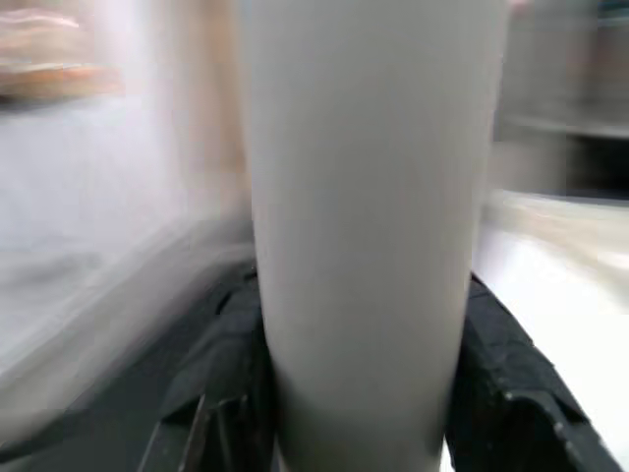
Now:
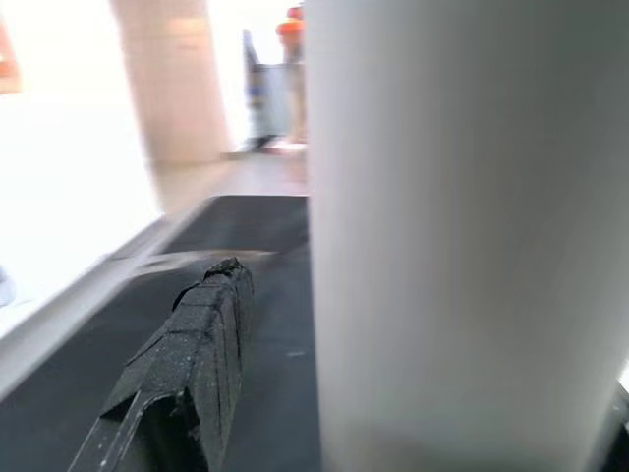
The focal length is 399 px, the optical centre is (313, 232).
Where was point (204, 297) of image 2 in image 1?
on the gripper
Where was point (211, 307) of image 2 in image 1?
on the gripper
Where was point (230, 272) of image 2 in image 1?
on the gripper
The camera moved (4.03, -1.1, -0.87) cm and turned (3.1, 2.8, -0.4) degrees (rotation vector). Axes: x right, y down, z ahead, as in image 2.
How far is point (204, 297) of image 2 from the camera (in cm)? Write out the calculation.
Same point in image 1: it moves with the camera, so can't triangulate
Estimated depth: about 8.2 cm
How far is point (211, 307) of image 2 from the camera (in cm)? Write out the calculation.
Same point in image 1: it moves with the camera, so can't triangulate
Estimated depth: about 7.8 cm
